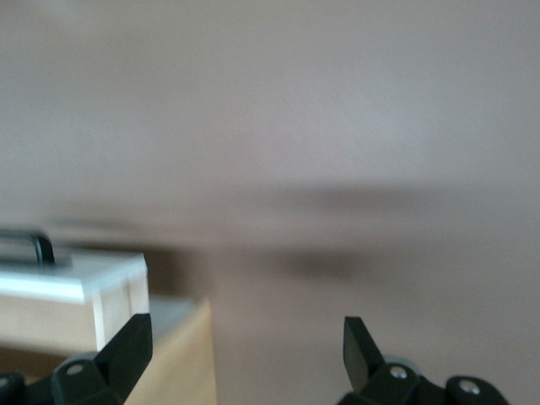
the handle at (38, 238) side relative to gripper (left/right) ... Left.
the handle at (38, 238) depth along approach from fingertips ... 0.180 m.
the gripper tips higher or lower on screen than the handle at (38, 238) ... Lower.
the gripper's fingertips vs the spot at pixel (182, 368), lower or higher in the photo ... Higher.
